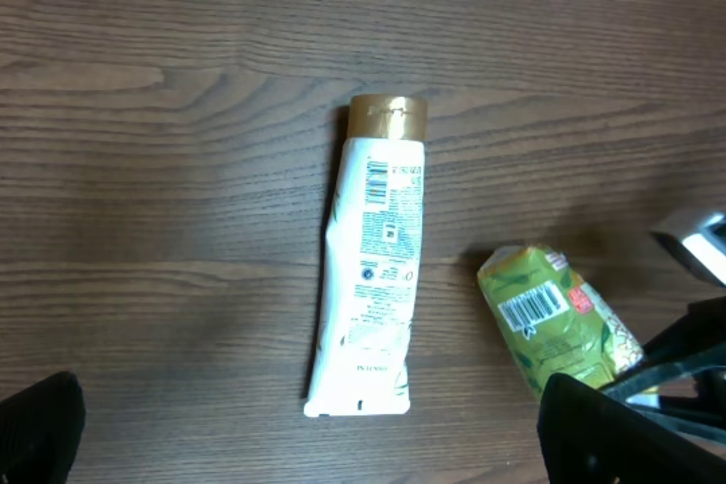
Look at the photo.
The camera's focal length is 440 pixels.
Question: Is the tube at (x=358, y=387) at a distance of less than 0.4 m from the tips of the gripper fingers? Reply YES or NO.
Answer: YES

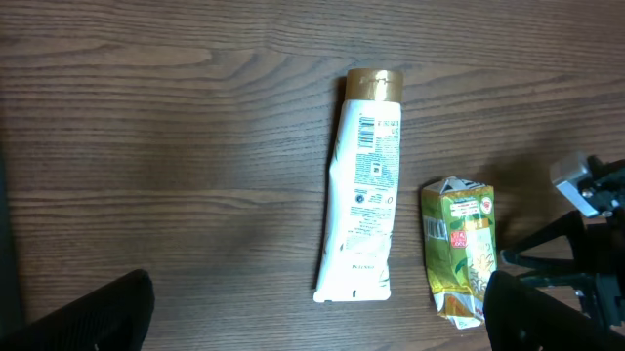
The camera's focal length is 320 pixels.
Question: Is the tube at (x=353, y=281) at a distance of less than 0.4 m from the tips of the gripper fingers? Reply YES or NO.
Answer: YES

